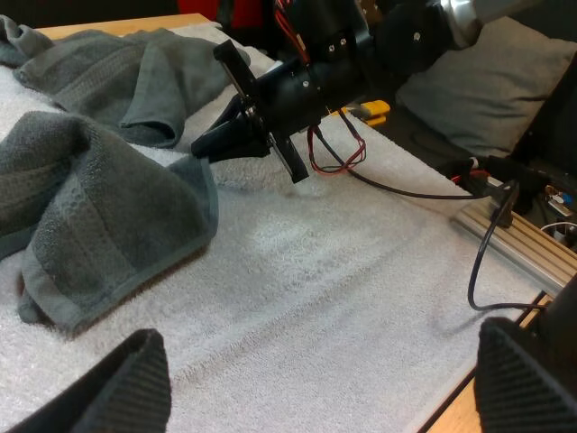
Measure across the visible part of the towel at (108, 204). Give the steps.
True size ≈ 14.1 cm
Opposite edges: (108, 132), (108, 309)
Size in the image = 309 - 132 = 177 px
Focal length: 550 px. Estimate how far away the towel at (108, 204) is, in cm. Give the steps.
Depth = focal length × true size / size in the image = 550 × 14.1 / 177 = 43.8 cm
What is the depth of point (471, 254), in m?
0.619
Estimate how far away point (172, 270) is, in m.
0.488
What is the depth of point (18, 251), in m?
0.460
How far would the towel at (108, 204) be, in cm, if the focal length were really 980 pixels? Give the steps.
Depth = focal length × true size / size in the image = 980 × 14.1 / 177 = 78.1 cm
